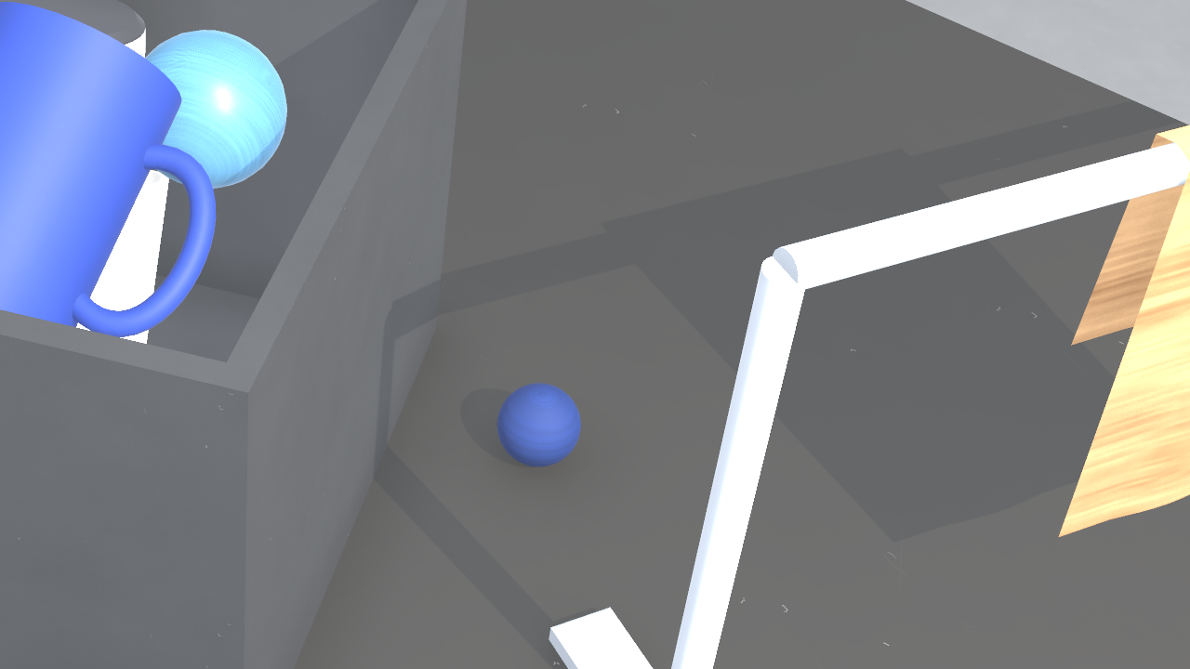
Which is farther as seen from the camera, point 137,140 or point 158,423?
point 137,140

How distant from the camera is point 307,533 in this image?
85.5 centimetres

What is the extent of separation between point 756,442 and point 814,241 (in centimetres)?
8.2

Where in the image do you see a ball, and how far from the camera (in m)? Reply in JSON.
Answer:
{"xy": [222, 103], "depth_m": 0.856}

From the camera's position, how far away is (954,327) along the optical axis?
3.673ft

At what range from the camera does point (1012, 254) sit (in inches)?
46.25

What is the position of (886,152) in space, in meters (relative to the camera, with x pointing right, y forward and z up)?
(0.172, 1.234, 0.107)

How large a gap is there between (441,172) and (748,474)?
11.27 inches

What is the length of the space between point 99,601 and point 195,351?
26.2 centimetres

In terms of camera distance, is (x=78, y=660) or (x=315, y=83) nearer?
(x=78, y=660)

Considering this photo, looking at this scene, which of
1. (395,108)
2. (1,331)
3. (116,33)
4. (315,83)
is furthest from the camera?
(315,83)

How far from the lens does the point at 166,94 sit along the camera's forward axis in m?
0.80

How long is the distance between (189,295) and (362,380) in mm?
198

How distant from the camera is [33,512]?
76.0 centimetres

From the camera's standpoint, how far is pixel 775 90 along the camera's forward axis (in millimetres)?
1270

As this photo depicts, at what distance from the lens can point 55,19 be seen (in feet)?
2.53

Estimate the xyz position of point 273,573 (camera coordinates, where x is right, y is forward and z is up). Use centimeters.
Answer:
(-12.4, 80.7, -9.2)

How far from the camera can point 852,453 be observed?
103.5cm
